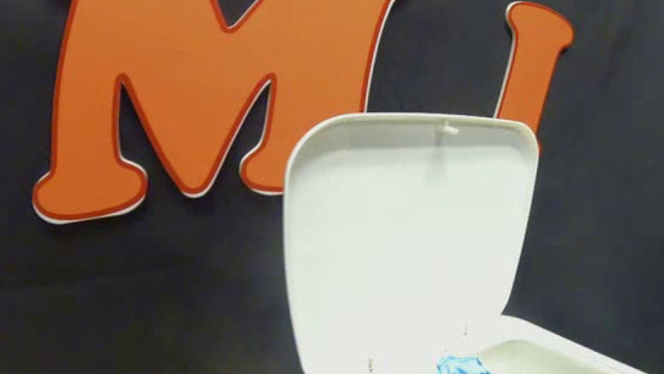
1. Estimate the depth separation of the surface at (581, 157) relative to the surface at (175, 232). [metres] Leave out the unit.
0.218
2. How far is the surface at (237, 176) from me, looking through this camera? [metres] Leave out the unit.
0.378
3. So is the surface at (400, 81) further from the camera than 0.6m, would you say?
no
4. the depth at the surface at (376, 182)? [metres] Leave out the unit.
0.215
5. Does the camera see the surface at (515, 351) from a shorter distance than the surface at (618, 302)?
yes
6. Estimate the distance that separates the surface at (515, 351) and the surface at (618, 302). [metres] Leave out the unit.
0.536
